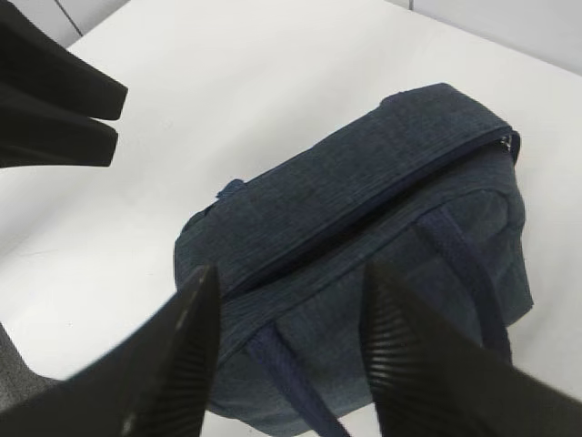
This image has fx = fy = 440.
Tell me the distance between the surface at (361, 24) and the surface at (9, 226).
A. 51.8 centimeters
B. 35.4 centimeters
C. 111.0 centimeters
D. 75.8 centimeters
A
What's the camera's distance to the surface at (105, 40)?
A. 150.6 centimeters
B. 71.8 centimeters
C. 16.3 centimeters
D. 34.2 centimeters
B
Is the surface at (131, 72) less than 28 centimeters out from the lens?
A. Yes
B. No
B
